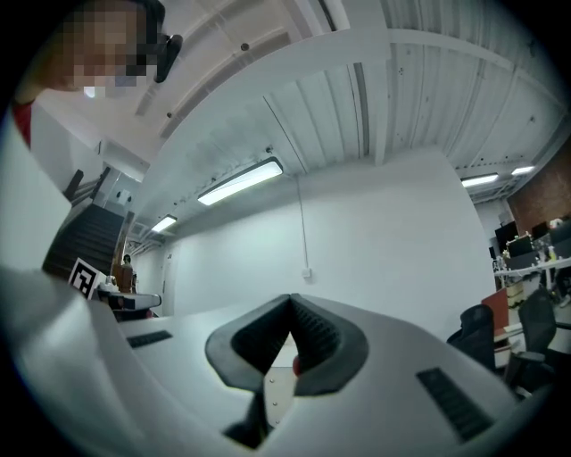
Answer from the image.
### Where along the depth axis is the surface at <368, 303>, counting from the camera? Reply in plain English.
Roughly 99 cm from the viewpoint.

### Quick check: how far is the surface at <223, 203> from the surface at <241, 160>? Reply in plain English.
approx 120 cm

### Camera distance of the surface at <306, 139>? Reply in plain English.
I'd estimate 130 cm.

